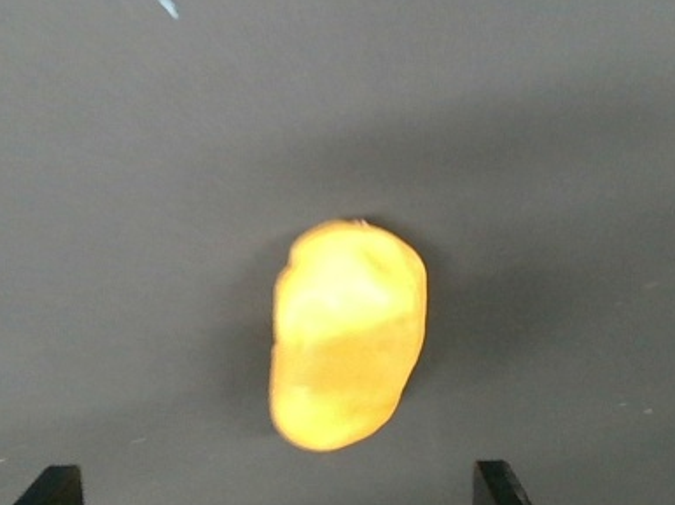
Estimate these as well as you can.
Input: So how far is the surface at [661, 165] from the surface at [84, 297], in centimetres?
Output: 25.2 centimetres.
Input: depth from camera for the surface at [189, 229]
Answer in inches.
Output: 11.1 inches.
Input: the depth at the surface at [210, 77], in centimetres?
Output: 26.5 centimetres.
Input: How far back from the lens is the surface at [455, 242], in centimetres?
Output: 29.2 centimetres.
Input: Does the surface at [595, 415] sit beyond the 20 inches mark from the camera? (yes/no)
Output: No.
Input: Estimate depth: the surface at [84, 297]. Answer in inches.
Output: 11.4 inches.
